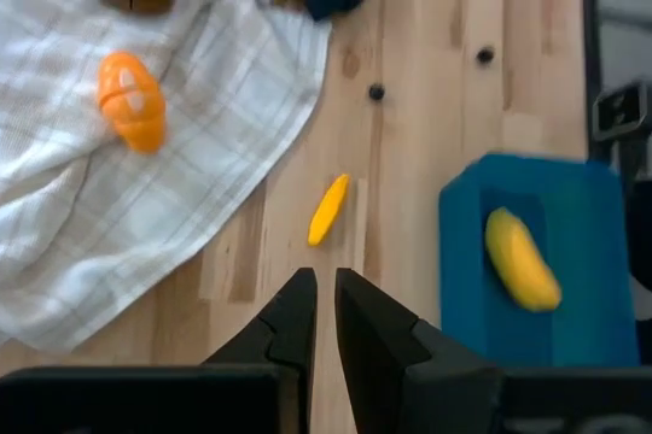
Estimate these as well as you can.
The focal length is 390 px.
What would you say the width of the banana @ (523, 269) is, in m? about 0.036m
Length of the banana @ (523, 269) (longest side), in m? about 0.092m
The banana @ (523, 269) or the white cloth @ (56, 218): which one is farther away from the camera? the banana
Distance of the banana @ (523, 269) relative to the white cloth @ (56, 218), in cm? about 36.0cm
